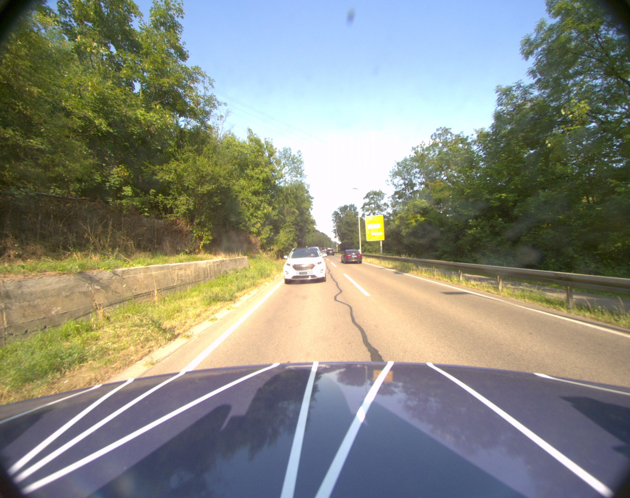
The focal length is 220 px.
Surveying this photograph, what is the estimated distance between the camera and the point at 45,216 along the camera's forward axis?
19.7ft

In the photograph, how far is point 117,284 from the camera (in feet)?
17.4

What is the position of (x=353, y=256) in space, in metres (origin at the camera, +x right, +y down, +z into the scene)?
(3.14, 0.43, 18.86)

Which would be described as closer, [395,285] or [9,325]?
[9,325]

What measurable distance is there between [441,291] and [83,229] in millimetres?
12032

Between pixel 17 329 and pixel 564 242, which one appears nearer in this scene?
pixel 17 329

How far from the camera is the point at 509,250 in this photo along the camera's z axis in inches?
427

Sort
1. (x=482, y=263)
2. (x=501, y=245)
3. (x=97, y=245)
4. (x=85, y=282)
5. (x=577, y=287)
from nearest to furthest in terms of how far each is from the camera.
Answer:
(x=85, y=282) → (x=577, y=287) → (x=97, y=245) → (x=501, y=245) → (x=482, y=263)

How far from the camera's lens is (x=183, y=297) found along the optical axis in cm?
733

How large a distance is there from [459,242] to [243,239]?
1647 cm

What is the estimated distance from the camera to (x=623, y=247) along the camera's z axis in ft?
23.4

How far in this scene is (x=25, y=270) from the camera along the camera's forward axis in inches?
190

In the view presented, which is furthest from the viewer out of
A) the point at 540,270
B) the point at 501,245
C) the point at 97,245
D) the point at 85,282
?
the point at 501,245

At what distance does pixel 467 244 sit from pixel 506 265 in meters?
2.38

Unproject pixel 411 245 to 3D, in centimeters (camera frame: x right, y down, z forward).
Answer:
(919, -55, 2146)

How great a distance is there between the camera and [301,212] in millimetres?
38046

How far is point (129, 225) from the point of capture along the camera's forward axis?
8.54 m

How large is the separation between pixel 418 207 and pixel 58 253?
22310 millimetres

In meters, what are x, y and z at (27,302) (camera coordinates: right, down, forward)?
(-4.81, 0.85, 3.69)

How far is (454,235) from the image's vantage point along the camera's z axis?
14813 mm

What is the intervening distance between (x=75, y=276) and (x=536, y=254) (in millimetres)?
17517

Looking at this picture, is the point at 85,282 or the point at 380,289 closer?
the point at 85,282

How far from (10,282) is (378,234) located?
30.0 meters
